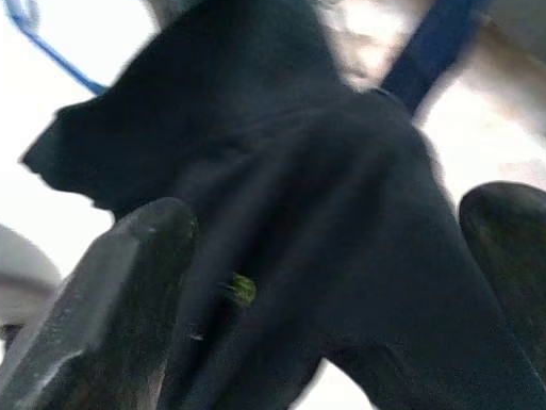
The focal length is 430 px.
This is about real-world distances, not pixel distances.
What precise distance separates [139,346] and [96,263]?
0.58 inches

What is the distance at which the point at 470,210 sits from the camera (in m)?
0.097

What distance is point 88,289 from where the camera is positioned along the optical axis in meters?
0.062

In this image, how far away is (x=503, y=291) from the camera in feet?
0.284

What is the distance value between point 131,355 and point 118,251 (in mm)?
16

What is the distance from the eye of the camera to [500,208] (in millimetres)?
87

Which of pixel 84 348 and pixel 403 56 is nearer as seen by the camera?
pixel 84 348

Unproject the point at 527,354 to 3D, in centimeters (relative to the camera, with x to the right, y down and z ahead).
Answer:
(4.8, 2.8, 8.0)

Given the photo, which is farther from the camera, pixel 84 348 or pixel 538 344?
pixel 538 344

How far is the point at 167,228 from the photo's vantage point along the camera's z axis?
3.22 inches

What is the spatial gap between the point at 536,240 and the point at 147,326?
2.72 inches

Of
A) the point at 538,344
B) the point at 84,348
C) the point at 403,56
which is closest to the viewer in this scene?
the point at 84,348

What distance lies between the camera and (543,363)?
0.076 m

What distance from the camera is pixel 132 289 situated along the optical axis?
2.58 inches

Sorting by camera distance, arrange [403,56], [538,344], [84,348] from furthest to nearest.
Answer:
[403,56] > [538,344] > [84,348]

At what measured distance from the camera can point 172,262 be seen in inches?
3.25

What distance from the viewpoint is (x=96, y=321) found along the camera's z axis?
5.9 centimetres

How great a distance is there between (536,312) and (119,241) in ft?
0.245

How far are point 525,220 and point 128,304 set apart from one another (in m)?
0.071

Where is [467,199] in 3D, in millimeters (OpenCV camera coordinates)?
(45, -1, 100)

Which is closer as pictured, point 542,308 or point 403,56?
point 542,308

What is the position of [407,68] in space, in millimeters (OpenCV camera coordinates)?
(261, -265, 840)
